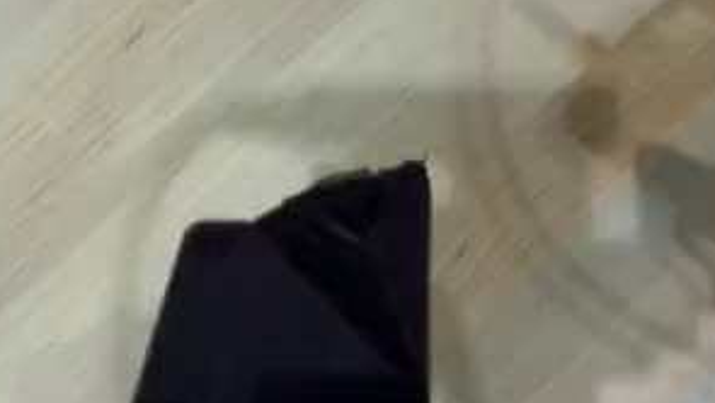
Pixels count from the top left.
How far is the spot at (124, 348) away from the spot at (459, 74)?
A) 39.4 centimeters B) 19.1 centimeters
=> B)
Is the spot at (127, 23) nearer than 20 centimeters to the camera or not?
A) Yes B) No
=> B)
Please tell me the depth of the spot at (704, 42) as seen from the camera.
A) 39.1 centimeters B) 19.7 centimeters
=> A)
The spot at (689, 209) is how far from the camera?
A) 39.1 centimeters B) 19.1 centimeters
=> A)
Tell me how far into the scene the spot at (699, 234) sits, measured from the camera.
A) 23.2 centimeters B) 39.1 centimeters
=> B)
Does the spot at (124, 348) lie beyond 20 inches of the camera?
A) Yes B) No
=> B)
